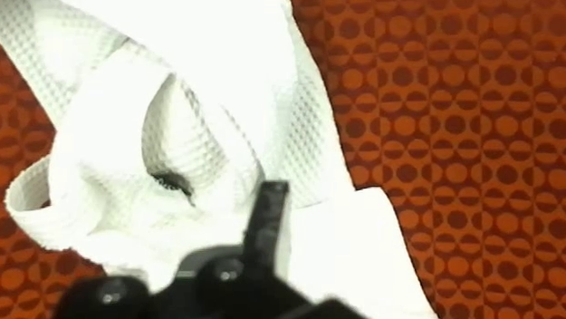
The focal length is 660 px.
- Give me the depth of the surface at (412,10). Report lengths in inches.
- 15.0 in
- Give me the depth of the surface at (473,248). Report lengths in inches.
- 15.9 in
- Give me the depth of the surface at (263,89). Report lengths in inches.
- 12.0 in
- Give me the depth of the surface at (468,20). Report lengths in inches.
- 14.7 in
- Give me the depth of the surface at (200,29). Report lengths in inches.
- 11.9 in
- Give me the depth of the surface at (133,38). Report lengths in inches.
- 12.0 in
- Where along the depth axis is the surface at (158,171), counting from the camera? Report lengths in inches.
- 13.2 in
